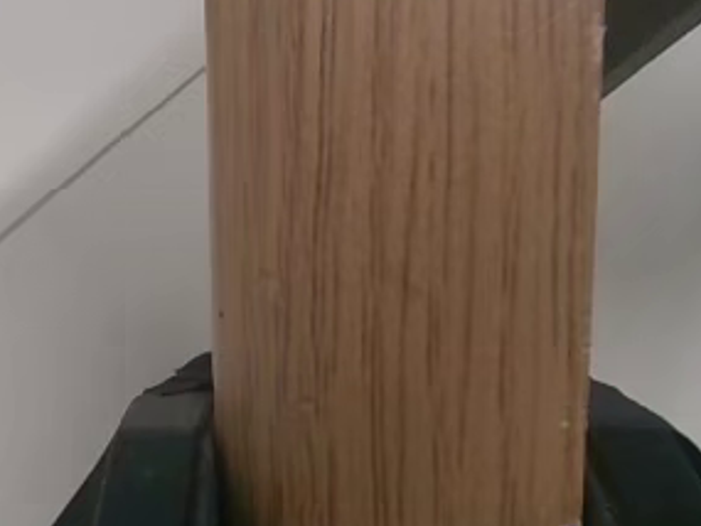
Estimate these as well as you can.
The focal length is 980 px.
depth reading for the surface at (259, 288) (mm): 76
depth reading for the surface at (348, 313) (mm): 74
depth reading for the surface at (394, 227) (mm): 74
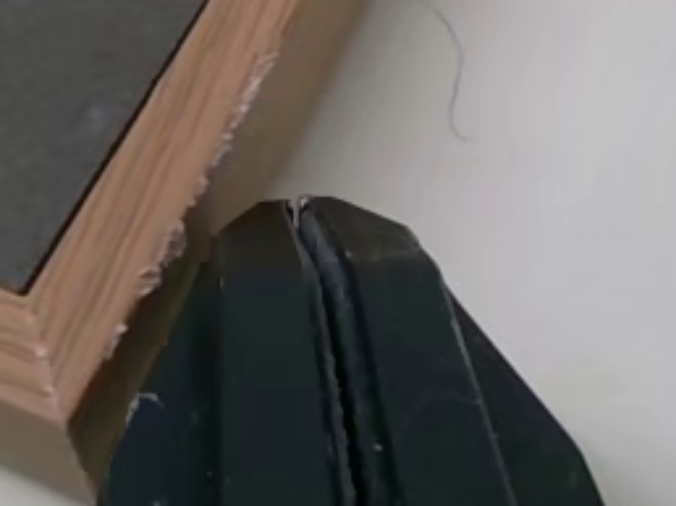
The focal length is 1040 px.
depth reading for the surface at (666, 344) (mm): 118
depth reading for the surface at (509, 56) (mm): 137
depth reading for the surface at (271, 229) (mm): 80
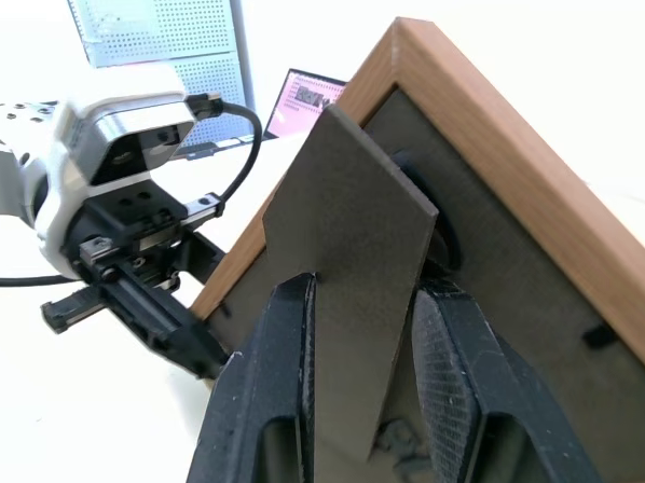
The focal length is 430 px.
depth reading for the surface at (590, 319) (mm): 92
depth reading for the surface at (497, 293) (mm): 100
depth reading for the surface at (225, 442) (mm): 57
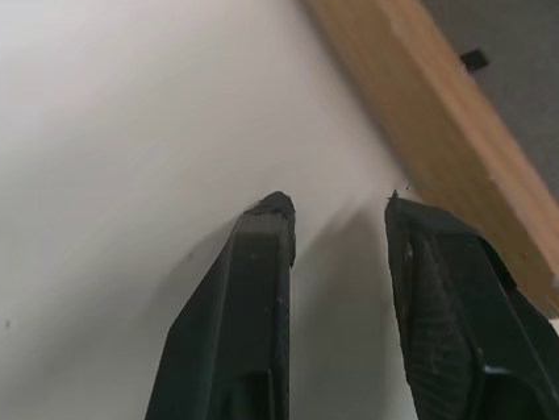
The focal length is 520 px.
depth reading for the surface at (190, 321) (mm): 69
depth reading for the surface at (368, 283) (mm): 106
depth reading for the surface at (83, 394) (mm): 91
